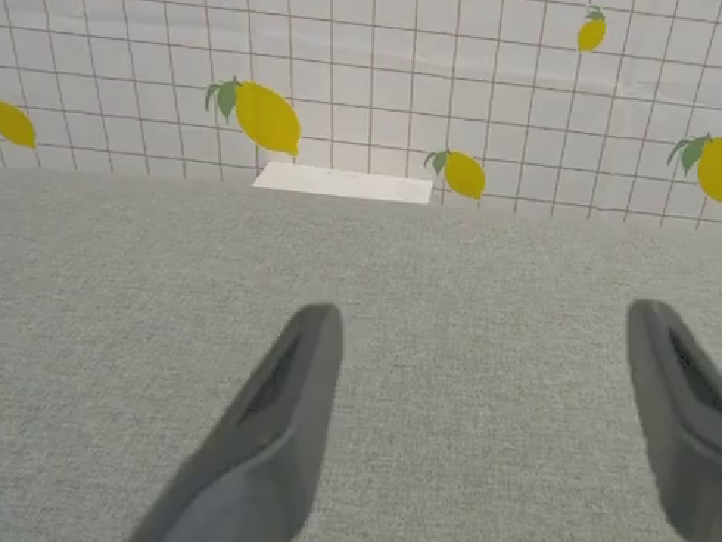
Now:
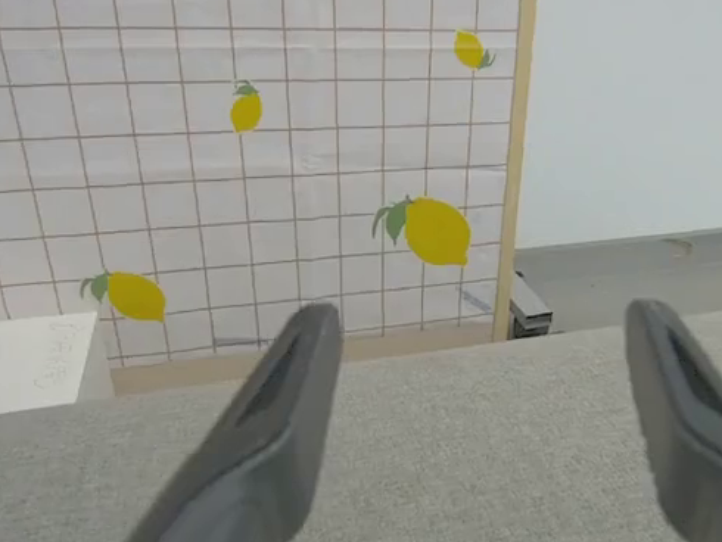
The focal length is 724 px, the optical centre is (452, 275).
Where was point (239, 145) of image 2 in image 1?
[577, 62]
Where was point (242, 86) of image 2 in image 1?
[593, 11]
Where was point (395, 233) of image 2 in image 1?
[688, 165]
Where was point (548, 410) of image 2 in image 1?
out of view
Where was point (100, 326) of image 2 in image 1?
[433, 193]
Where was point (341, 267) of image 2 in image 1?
[632, 186]
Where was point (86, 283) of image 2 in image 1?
[430, 156]
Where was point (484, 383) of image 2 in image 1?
out of view
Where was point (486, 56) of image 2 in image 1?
out of view
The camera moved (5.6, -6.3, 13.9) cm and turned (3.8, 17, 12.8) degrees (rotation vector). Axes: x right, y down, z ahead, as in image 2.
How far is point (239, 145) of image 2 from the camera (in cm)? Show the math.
Match in image 1: (577, 62)
Lens distortion: small
Without the rotation = (577, 62) rotated by (-3.8, -17, -12.8) degrees = (318, 115)
Shift in x = 318 - 239 = 79 px
Pixels from centre = 318 - 452 = -134 px
Depth = (focal length · move right - pixels from centre · move ahead) / shift = (724 · 5.6 - (-134) · 13.9) / 79 = (4054.4 - (-1862.6)) / 79 = 5917 / 79 = 74.9 cm
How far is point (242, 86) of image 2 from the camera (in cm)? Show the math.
Match in image 1: (593, 11)
Lens distortion: small
Without the rotation = (593, 11) rotated by (-3.8, -17, -12.8) degrees = (322, 64)
Shift in x = 322 - 242 = 80 px
Pixels from centre = 322 - 452 = -130 px
Depth = (focal length · move right - pixels from centre · move ahead) / shift = (724 · 5.6 - (-130) · 13.9) / 80 = (4054.4 - (-1807)) / 80 = 5861.4 / 80 = 73.3 cm
